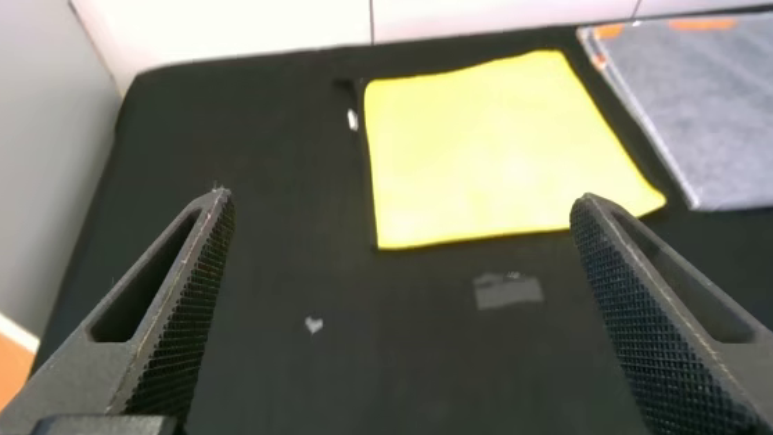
[request] what depth is the yellow towel seen at (491, 139) at
[reply] Roughly 51.9 centimeters.
[request] Confirm or deny: the yellow towel seen at (491, 139) is wider than 10 centimeters. Yes or no?
[reply] Yes.
